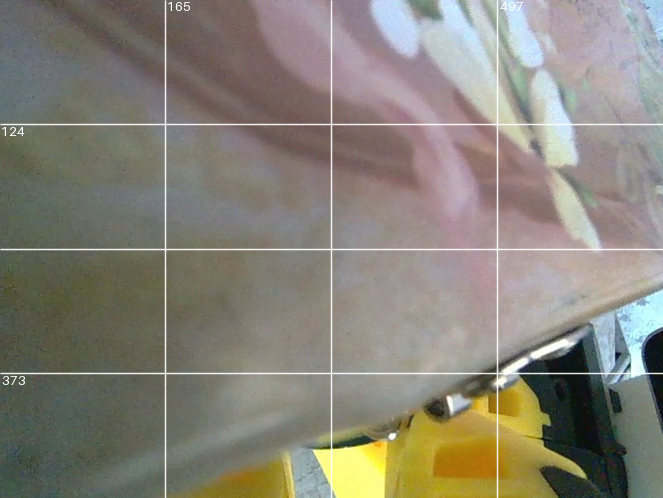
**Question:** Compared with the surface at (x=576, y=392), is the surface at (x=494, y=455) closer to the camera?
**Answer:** Yes

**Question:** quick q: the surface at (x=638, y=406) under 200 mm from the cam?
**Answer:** Yes

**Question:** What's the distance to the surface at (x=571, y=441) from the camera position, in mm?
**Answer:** 133

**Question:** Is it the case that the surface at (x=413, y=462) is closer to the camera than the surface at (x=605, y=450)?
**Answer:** Yes

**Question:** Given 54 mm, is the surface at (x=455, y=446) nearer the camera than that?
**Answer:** No

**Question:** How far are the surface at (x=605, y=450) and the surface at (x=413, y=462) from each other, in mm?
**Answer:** 99

